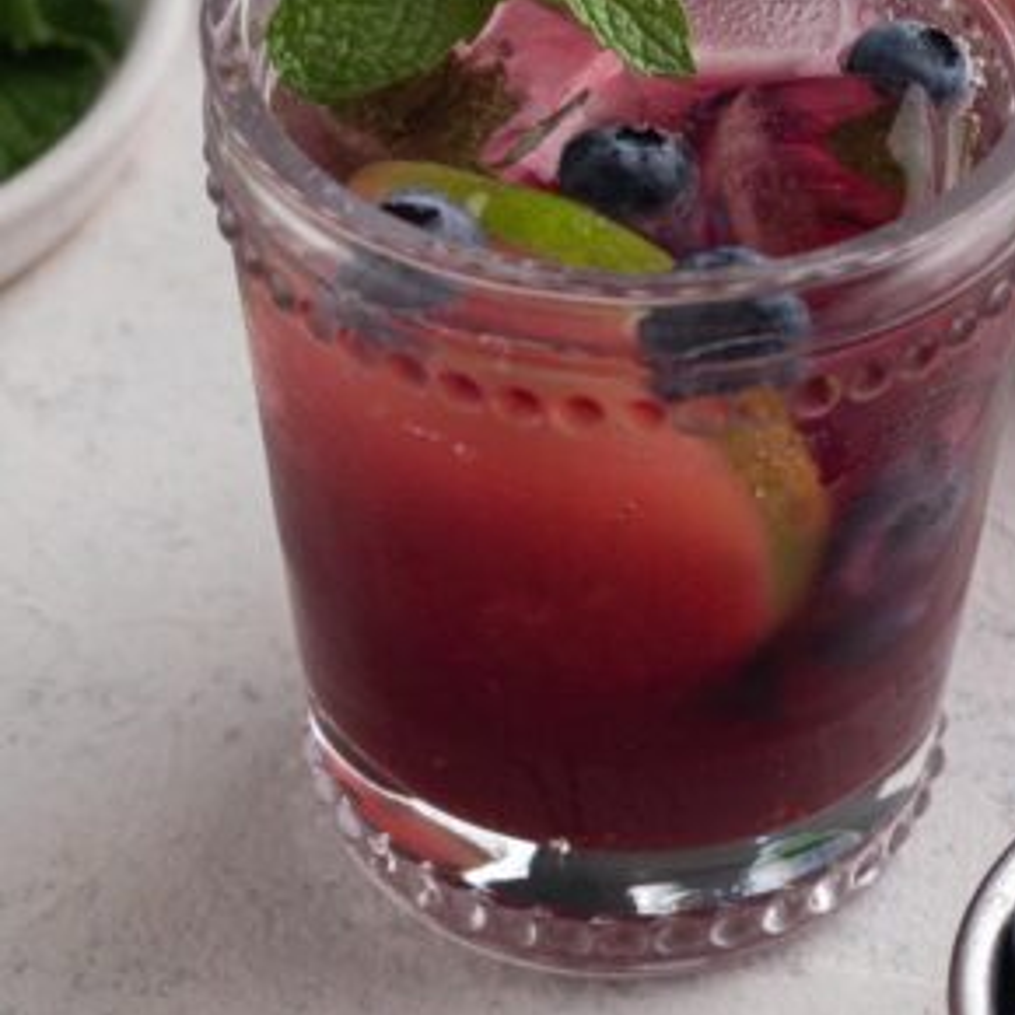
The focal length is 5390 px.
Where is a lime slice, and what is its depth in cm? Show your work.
Position in the image: (523, 218)
Opposite edges: (358, 173), (670, 267)
Span in the image = √((670 - 358)² + (267 - 173)²) = 326 px
Actual span ≈ 3.2 cm
Depth = focal length × actual span / span in the image = 5390 × 3.2 / 326 = 52.9 cm
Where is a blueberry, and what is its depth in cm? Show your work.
Position in the image: (726, 337)
Opposite edges: (645, 355), (806, 316)
Span in the image = √((806 - 645)² + (355 - 316)²) = 166 px
Actual span ≈ 1.6 cm
Depth = focal length × actual span / span in the image = 5390 × 1.6 / 166 = 52.0 cm
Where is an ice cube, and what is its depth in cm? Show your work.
Position in the image: (799, 166)
Opposite edges: (705, 194), (887, 141)
Span in the image = √((887 - 705)² + (194 - 141)²) = 190 px
Actual span ≈ 1.9 cm
Depth = focal length × actual span / span in the image = 5390 × 1.9 / 190 = 53.9 cm
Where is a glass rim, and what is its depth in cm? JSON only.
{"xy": [677, 285], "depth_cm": 51.6}
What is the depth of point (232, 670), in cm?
61.5
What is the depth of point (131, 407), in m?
0.652
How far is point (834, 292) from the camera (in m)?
0.521
